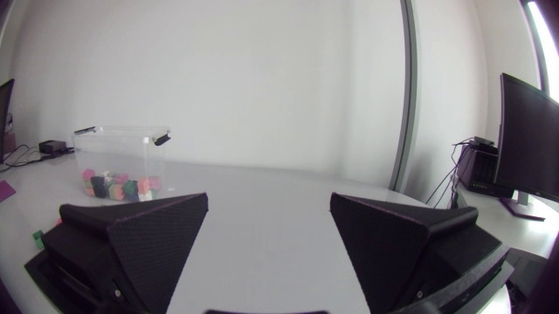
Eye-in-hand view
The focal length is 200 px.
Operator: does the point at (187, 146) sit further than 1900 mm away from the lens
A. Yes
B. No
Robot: B
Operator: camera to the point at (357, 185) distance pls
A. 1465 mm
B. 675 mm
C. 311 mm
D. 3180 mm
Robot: B
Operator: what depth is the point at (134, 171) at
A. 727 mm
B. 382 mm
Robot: B
